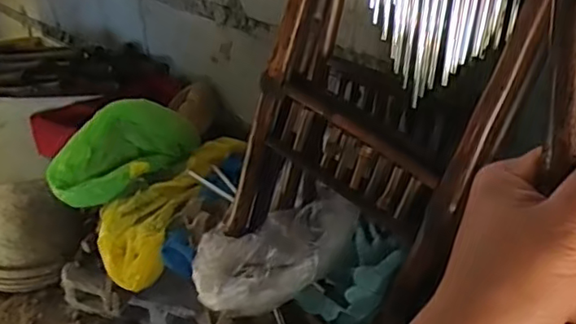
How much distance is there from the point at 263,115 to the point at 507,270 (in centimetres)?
55.5

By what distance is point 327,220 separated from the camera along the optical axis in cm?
82.0

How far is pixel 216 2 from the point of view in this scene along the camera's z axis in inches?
41.23

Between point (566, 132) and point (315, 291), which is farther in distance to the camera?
point (315, 291)

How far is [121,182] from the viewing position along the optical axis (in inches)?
39.13

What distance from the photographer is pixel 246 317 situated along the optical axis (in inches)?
29.76

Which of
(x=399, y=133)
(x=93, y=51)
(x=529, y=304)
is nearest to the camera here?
(x=529, y=304)

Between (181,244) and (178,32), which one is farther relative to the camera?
(178,32)

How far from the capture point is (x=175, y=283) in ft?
3.937

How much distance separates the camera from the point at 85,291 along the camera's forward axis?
1.277 metres

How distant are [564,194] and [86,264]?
3.904 ft

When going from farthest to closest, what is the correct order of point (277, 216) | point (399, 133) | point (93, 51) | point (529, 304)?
point (93, 51) → point (277, 216) → point (399, 133) → point (529, 304)

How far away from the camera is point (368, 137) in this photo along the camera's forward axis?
27.35 inches

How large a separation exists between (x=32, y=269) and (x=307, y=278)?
2.788ft

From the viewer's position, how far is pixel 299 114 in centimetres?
75.1

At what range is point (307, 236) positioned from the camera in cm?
80.1

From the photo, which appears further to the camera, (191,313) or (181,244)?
(191,313)

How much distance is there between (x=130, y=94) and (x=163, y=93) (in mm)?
68

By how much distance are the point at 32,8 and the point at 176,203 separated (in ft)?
3.026

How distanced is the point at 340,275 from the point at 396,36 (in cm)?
31.0

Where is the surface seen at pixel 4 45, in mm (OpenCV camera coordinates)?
(-632, -258, 1330)

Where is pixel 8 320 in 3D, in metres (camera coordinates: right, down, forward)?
(-0.611, 0.346, 1.305)

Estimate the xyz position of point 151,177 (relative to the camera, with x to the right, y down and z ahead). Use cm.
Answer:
(-23.1, 2.5, 101.0)
